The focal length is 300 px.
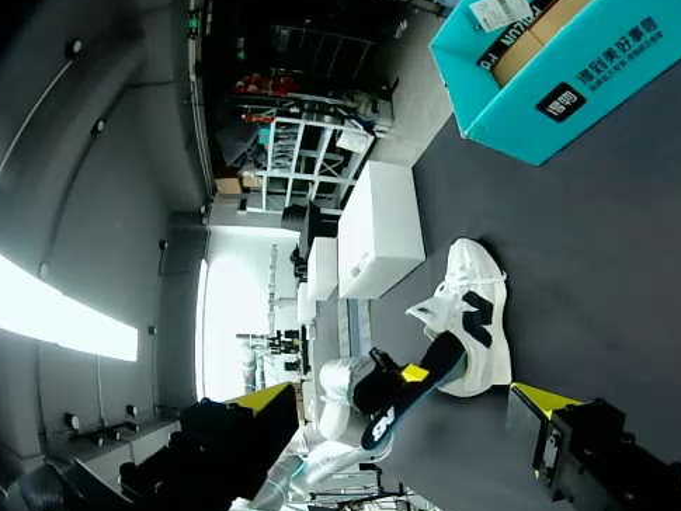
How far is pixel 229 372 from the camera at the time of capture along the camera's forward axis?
446.7 centimetres

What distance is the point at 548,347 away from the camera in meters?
0.336

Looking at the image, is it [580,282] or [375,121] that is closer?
[580,282]

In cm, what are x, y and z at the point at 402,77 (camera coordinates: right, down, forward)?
(64.1, -222.0, 313.2)

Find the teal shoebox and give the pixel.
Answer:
[579, 48]

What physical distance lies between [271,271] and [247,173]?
59.48 inches

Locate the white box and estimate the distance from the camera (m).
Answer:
(385, 228), 0.734 m

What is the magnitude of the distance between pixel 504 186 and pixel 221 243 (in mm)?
5427

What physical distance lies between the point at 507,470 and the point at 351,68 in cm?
604.7

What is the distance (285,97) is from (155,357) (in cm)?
440.1

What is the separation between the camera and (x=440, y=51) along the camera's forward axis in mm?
449

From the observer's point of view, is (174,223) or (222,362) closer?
(222,362)

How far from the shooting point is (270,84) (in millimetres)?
3067

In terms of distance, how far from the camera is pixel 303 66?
4.880 metres

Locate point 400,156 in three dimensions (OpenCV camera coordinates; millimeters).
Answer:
(600, -1055, 2952)

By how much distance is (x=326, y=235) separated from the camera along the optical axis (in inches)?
154.42

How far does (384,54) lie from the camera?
3.947 meters

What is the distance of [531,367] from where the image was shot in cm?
36.2

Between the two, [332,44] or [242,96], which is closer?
[242,96]
